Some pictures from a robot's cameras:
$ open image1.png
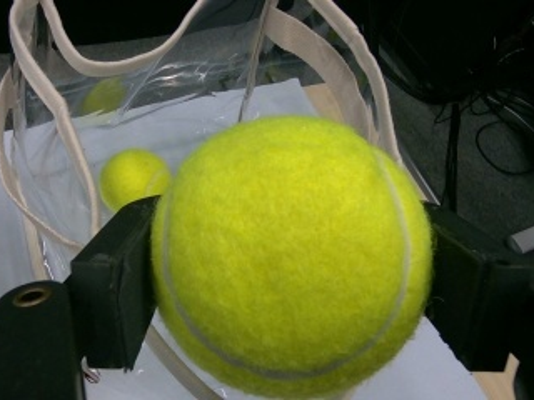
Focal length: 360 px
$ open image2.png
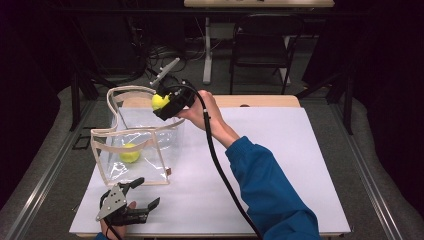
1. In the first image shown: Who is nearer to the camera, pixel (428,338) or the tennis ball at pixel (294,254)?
the tennis ball at pixel (294,254)
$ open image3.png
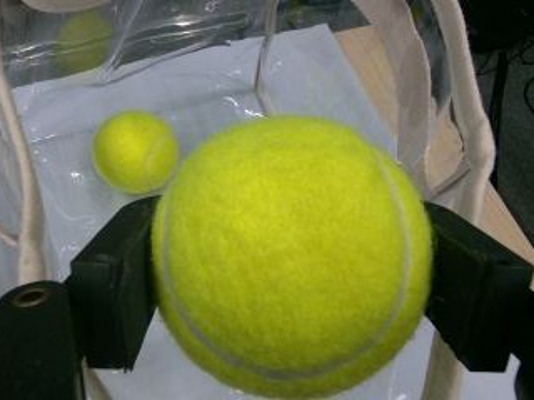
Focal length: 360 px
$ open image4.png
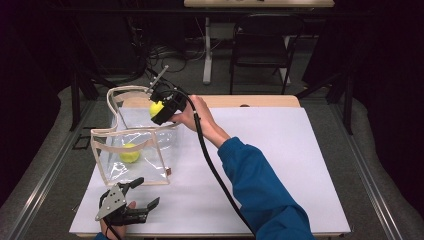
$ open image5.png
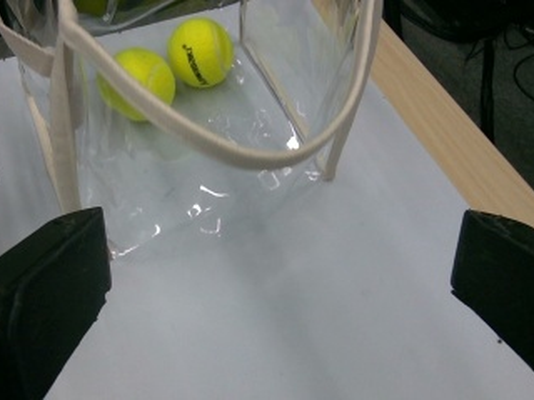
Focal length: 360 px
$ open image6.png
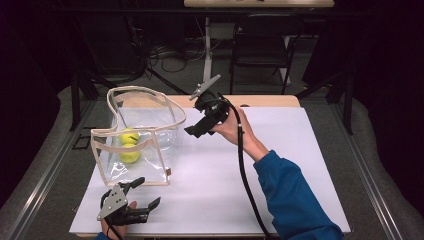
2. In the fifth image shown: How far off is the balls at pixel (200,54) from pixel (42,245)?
326mm
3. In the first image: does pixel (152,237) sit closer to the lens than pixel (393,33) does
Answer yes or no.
yes
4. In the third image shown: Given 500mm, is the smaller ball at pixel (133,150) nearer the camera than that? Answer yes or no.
yes
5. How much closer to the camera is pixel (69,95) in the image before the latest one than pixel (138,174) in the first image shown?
159mm
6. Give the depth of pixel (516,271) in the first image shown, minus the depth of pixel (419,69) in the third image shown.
-117mm
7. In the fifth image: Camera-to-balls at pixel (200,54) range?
354mm
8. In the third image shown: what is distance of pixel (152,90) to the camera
348mm
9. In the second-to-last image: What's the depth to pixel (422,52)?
1438mm
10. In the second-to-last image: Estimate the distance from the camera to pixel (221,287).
299mm
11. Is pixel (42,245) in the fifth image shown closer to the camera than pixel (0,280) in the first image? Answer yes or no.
yes
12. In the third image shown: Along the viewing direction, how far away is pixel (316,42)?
414mm
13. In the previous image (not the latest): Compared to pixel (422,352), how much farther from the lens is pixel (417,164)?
84mm
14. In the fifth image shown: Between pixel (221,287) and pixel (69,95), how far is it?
193mm
